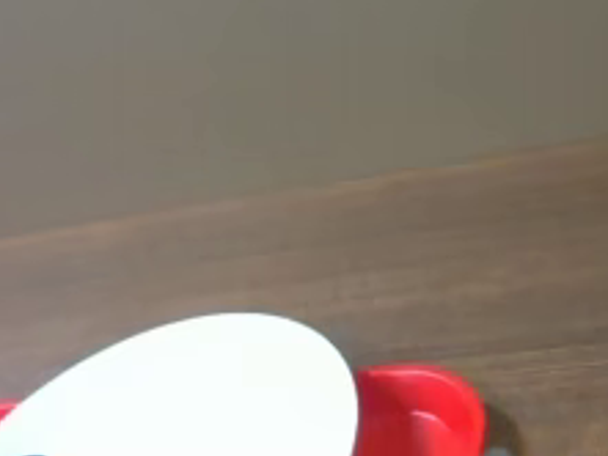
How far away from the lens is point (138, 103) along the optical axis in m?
0.68

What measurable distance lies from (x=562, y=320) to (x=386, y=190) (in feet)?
0.73

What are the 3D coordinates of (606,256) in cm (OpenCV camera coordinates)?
(16.4, 1.6, 46.6)

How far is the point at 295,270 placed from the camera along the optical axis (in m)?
0.57

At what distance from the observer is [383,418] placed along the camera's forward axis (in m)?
0.40

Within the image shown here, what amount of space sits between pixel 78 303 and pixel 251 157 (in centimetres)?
15.5

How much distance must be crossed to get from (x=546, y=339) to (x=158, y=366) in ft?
0.60

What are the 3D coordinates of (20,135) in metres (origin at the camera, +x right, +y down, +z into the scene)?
(-0.203, -0.070, 0.717)

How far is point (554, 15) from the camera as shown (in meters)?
0.56

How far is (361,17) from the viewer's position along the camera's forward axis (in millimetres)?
601

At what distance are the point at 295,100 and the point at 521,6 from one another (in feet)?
0.57

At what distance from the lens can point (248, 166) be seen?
68.0 cm

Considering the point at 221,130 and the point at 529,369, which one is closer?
the point at 529,369

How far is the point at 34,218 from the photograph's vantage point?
75.2 cm

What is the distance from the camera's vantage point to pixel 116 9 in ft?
2.12

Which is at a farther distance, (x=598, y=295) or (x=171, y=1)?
(x=171, y=1)

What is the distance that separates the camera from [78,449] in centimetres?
43.6

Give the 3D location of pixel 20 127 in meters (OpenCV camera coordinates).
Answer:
(-0.203, -0.076, 0.714)

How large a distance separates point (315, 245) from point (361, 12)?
16.0 cm

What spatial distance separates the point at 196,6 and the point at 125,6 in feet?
0.17
